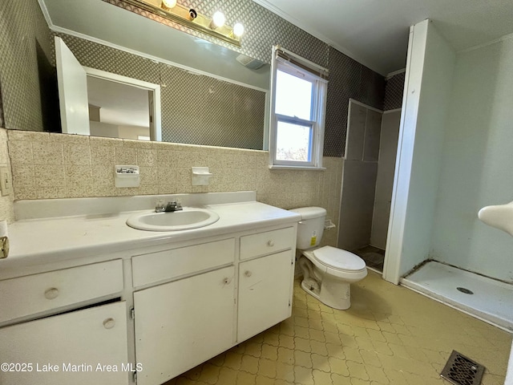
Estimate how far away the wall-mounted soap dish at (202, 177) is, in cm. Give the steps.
Endpoints: (191, 175), (211, 175)
Physical size ≈ 13.7 cm
Size in pixels = 211 − 191 = 20 px
Focal length ≈ 210 px
Depth = focal length × physical size ÷ size in pixels = 210 × 13.7 ÷ 20 = 143.8 cm
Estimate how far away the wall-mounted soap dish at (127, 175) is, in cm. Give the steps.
Endpoints: (114, 176), (139, 176)
Physical size ≈ 14.0 cm
Size in pixels = 139 − 114 = 25 px
Depth = focal length × physical size ÷ size in pixels = 210 × 14.0 ÷ 25 = 117.6 cm
